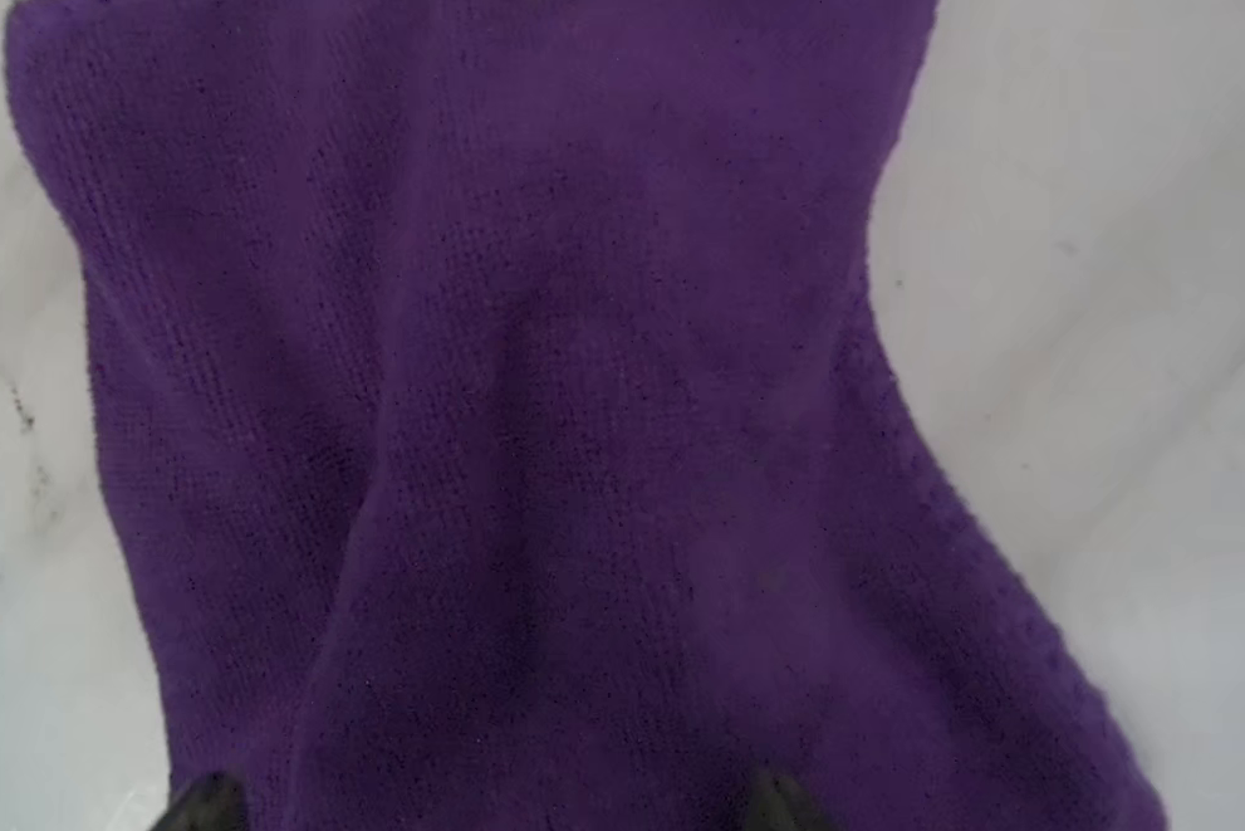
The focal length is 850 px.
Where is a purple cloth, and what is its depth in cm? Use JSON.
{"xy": [422, 547], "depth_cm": 10.0}
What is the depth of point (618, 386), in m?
0.096
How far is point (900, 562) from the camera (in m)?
0.107
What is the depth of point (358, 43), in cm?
10.6
